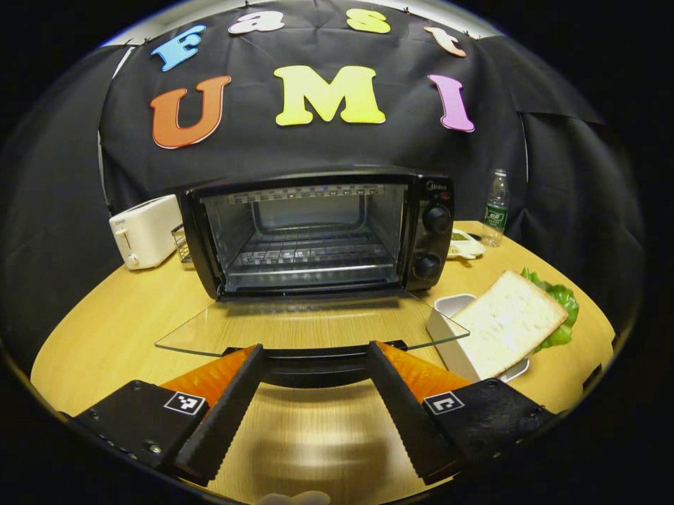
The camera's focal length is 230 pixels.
* **distance from camera to the spot at x=452, y=146:** 58.2 cm
* **farther of the spot at x=464, y=280 and the spot at x=173, y=334:** The spot at x=464, y=280
* **camera-to-spot at x=238, y=131 distance:** 49.0 cm
* **the spot at x=153, y=250 or the flat-down oven door at x=307, y=330 in front:** The flat-down oven door at x=307, y=330
* **which farther the spot at x=243, y=133 vs the spot at x=159, y=237:** The spot at x=243, y=133
* **real distance the spot at x=173, y=334 to the flat-down oven door at x=307, y=330:** 19.0 cm
* **range the spot at x=464, y=280 to the spot at x=238, y=131:** 66.6 cm
